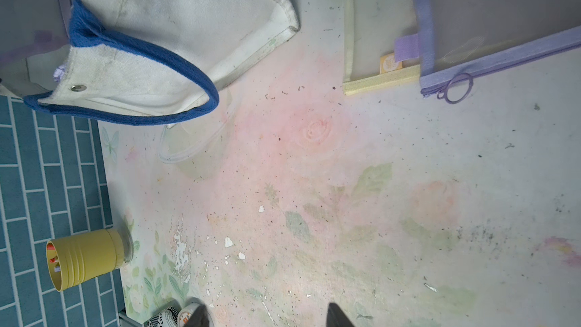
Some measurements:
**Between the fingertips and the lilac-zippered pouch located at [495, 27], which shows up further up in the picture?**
In the picture, the lilac-zippered pouch located at [495, 27] appears further up.

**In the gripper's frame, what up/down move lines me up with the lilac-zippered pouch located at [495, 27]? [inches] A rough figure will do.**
The up/down offset of the lilac-zippered pouch located at [495, 27] from the tool axis, in gripper coordinates, is 4 inches up.

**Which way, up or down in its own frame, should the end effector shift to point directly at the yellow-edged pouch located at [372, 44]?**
In the tool frame, pointing straight at the yellow-edged pouch located at [372, 44] requires the gripper to move up.

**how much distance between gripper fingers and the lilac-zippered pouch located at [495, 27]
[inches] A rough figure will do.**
Straight-line range from the fingertips to the lilac-zippered pouch located at [495, 27]: 11 inches.

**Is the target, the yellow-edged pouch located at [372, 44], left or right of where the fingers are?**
For alignment with the yellow-edged pouch located at [372, 44], the direction of travel is right.

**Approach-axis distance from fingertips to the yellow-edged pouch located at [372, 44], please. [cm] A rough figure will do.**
Only counting the approach direction, the yellow-edged pouch located at [372, 44] is forward of the fingertip plane by 23 centimeters.

